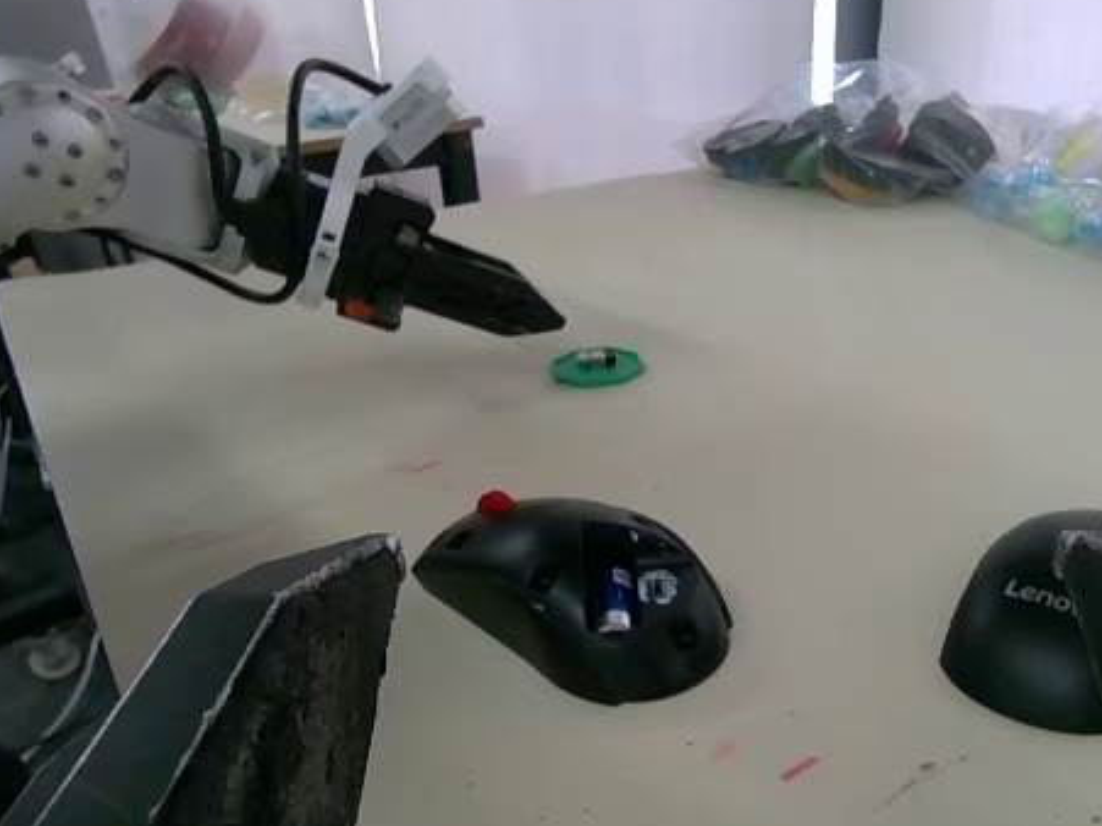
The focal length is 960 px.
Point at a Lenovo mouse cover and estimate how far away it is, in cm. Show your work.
Pixel: (592, 590)
Endpoints: (532, 663), (640, 515)
Apparent span = sqrt((640 - 532)**2 + (663 - 515)**2) = 183 px
Actual span ~ 5.7 cm
Depth = focal length * actual span / apparent span = 960 * 5.7 / 183 = 29.9 cm
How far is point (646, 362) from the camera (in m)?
0.495
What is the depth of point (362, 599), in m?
0.092
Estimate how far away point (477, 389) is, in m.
0.458
